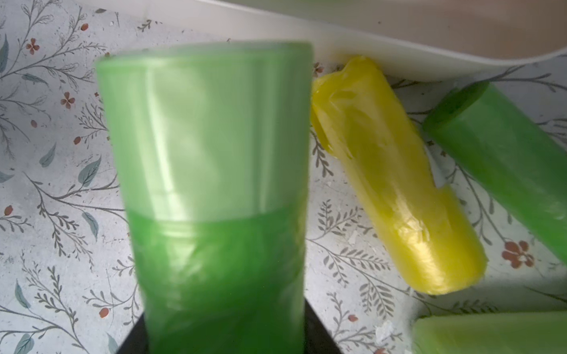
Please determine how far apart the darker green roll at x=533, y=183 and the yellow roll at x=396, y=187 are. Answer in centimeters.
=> ~7.7 cm
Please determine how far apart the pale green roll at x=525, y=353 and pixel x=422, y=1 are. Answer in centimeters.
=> ~21.2 cm
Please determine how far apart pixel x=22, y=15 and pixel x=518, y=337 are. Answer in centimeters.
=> ~44.3 cm
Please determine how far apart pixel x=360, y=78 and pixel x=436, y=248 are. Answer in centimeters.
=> ~10.1 cm
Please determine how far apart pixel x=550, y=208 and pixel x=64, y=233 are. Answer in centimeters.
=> ~35.6 cm
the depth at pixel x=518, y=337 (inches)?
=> Estimated at 7.8 in.
